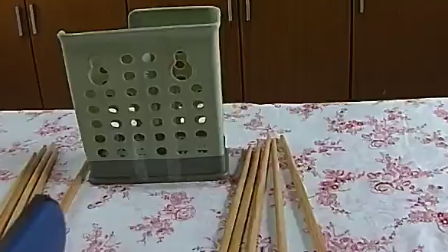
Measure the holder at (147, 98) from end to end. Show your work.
Physical span ≈ 15.3 cm
Edge pixels: (138, 11), (148, 182)
Span in pixels = √((148 − 138)² + (182 − 11)²) = 171 px
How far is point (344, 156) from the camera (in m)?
0.439
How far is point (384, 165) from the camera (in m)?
0.421
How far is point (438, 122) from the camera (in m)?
0.495
